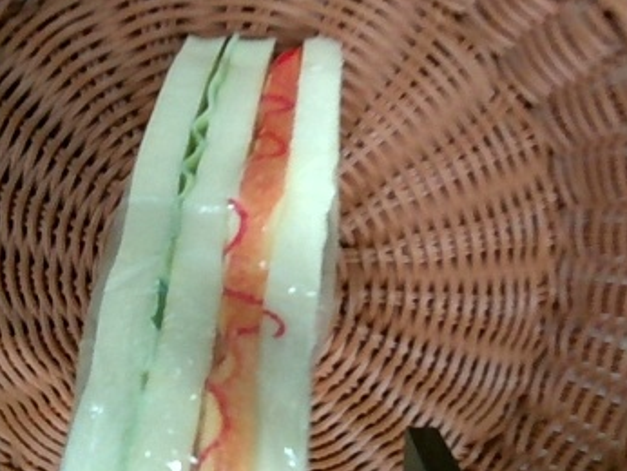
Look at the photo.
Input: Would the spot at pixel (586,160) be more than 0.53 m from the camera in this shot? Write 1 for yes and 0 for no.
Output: 0
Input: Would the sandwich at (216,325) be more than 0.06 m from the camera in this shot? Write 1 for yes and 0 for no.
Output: 1
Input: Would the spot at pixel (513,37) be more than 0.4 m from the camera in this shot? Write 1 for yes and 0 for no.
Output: 0
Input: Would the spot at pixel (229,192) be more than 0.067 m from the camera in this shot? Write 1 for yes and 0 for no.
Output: 1
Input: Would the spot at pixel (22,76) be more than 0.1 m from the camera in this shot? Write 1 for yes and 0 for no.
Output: 1
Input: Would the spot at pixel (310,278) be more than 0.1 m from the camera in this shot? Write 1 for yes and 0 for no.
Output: 1
